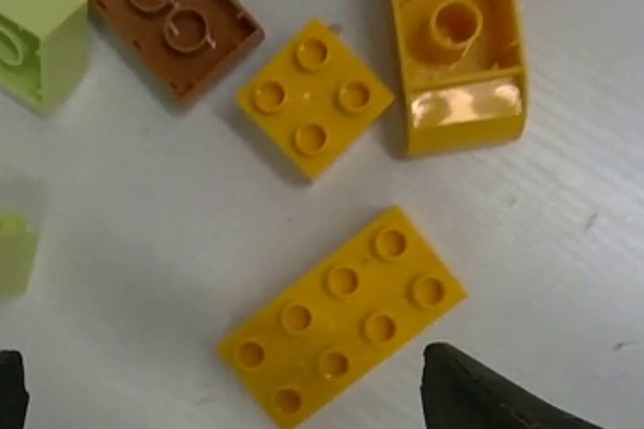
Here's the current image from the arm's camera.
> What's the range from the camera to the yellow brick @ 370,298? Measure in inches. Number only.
8
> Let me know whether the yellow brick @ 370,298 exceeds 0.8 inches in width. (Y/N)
Y
